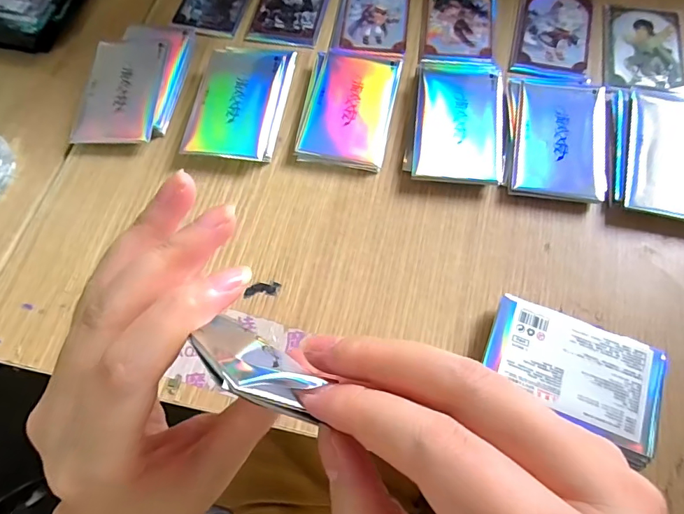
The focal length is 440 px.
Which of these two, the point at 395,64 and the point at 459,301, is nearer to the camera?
the point at 459,301

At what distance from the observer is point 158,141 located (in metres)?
0.338

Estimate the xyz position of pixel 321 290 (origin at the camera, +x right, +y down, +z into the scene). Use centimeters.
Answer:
(-1.3, 2.2, 28.1)

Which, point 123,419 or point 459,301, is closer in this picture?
point 123,419

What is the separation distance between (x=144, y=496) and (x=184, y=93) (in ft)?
0.968

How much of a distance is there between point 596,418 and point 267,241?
0.727 ft

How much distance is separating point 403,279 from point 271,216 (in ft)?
0.327

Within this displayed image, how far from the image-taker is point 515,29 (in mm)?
361

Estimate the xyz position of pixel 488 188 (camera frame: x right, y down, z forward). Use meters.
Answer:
(0.101, -0.047, 0.303)

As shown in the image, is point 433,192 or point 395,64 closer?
point 433,192

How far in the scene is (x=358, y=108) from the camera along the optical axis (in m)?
0.329

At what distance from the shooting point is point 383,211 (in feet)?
0.991

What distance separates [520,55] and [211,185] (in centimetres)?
25.9

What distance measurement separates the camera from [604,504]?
9.4 centimetres

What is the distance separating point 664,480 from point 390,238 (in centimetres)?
20.5

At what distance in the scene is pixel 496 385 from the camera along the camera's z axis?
111mm

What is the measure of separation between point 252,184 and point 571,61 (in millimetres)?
263

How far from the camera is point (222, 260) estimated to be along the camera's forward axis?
294mm

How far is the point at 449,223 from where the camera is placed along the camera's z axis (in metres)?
0.295

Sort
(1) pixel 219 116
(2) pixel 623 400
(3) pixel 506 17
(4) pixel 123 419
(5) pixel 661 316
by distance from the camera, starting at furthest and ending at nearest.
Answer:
(3) pixel 506 17, (1) pixel 219 116, (5) pixel 661 316, (2) pixel 623 400, (4) pixel 123 419

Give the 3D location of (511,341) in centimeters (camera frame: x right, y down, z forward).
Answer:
(9.7, 4.8, 24.5)

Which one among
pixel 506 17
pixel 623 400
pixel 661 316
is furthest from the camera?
pixel 506 17

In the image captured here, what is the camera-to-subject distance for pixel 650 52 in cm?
34.2
